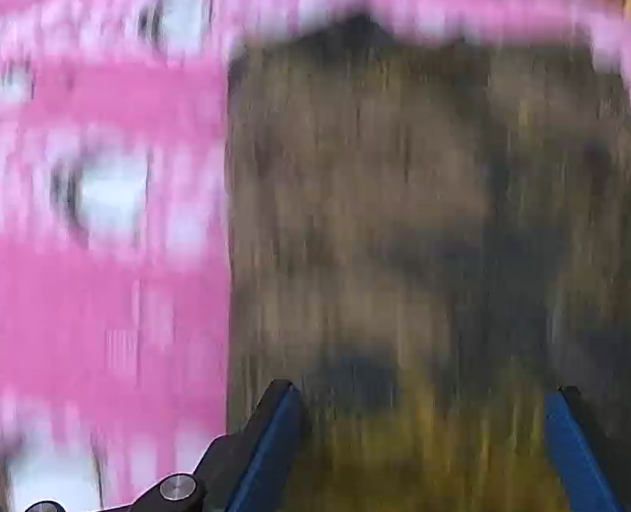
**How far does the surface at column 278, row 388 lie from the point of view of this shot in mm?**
109

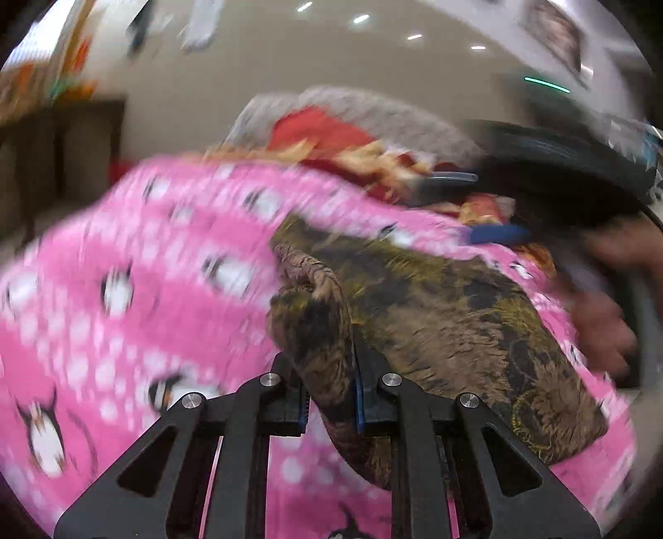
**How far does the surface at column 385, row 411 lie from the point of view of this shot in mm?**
69

